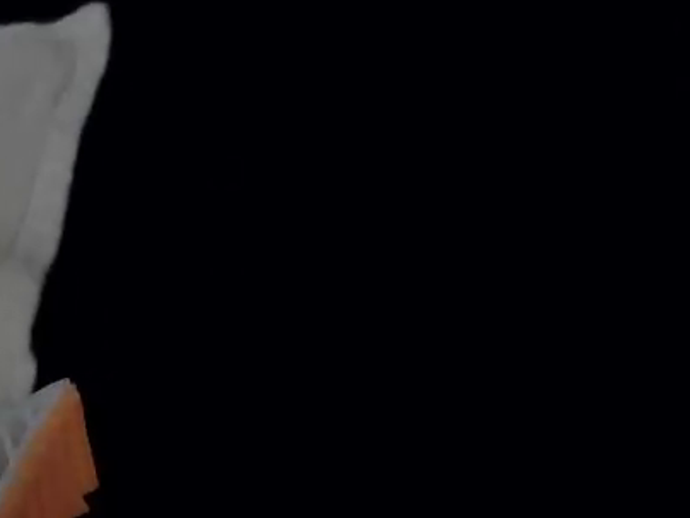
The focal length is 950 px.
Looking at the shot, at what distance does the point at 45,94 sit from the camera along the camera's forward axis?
0.934ft

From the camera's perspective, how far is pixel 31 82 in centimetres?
28.7

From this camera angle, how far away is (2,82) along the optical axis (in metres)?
0.289

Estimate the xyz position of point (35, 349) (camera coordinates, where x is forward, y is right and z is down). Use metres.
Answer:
(0.252, -0.088, 0.025)

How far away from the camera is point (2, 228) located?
10.43 inches

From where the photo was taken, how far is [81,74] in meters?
0.287

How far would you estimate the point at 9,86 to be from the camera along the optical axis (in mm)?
288

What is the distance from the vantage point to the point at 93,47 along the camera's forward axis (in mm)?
291

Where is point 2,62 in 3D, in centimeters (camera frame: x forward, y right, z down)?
(29.3, -11.8, -6.6)

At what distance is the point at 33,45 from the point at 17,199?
0.060 meters

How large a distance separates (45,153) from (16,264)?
0.037 metres

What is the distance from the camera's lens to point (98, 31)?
0.294 meters

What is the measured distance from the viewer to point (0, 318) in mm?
254

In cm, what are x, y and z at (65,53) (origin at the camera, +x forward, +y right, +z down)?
(29.1, -9.3, -6.7)
